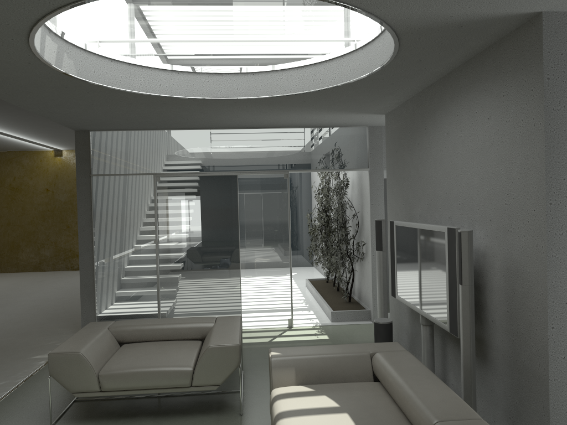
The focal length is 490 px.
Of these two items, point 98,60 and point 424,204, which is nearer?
point 98,60

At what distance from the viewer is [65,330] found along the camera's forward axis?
6.78 m

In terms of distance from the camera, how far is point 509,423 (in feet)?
10.5

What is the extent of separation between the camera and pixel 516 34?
2996 mm

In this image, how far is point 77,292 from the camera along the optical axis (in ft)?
32.4

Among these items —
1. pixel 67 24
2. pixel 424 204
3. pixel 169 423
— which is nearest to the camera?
pixel 67 24

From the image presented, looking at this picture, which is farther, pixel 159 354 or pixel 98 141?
pixel 98 141

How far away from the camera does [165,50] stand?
4.10 metres

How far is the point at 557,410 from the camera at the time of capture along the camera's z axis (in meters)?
2.78

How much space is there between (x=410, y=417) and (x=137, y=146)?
503 cm

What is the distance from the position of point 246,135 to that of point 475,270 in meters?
3.82

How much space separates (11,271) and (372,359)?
12.6 meters

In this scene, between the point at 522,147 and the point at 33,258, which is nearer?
the point at 522,147

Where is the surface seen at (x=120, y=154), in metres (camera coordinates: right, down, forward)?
(-2.15, -0.76, 6.47)

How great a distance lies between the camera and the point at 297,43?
4.02m

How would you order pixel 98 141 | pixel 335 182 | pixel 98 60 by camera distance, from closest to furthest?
1. pixel 98 60
2. pixel 98 141
3. pixel 335 182

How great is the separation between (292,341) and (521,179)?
3.68 m

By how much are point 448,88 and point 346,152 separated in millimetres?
2721

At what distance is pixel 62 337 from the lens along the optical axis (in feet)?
21.1

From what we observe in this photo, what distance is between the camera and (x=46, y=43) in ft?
11.1

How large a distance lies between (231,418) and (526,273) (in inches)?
95.2

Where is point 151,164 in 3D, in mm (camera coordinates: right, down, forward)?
(-1748, -634, 6501)

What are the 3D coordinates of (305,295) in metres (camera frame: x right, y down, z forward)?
(0.39, 1.50, 8.84)
